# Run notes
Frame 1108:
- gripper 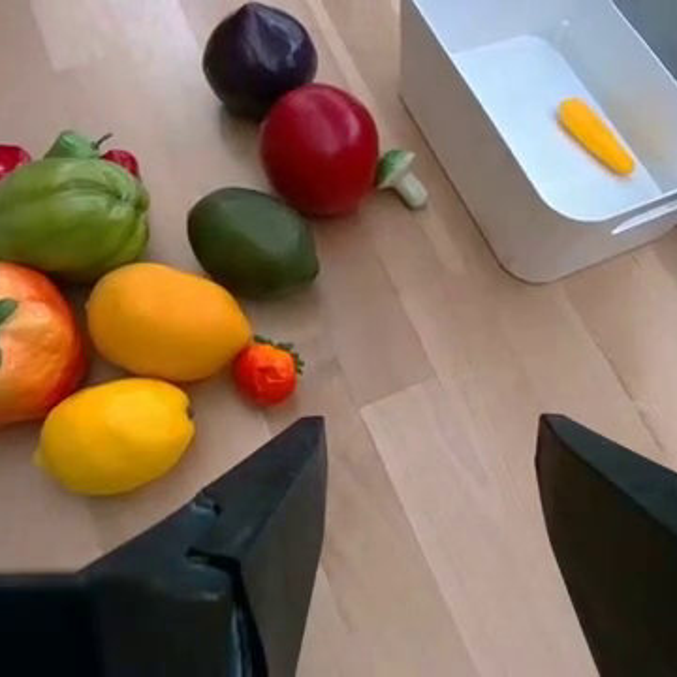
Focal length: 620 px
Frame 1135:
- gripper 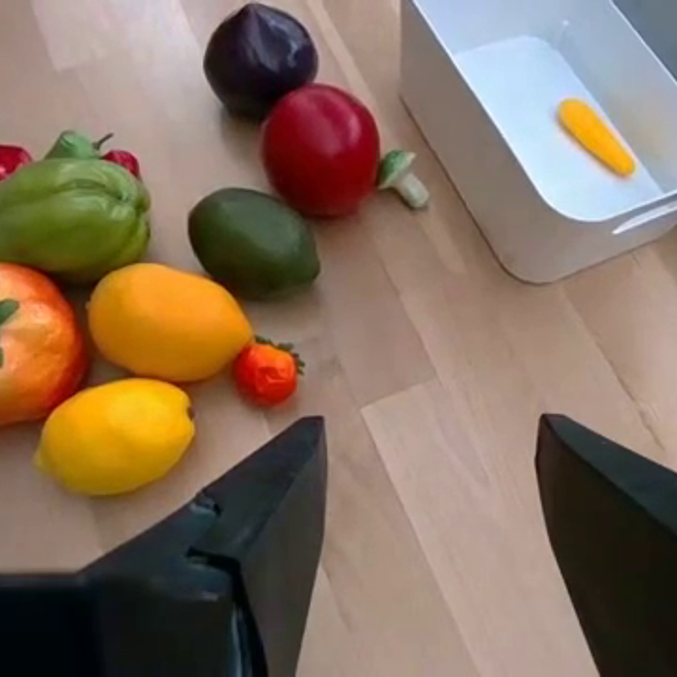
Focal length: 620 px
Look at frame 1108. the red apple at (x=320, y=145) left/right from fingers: left: 4.0 centimetres
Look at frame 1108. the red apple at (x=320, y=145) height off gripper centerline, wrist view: up: 3.8 centimetres
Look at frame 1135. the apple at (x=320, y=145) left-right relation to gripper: left
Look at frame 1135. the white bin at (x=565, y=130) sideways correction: right: 11.5 centimetres
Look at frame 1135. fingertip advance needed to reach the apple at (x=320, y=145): 24.6 centimetres
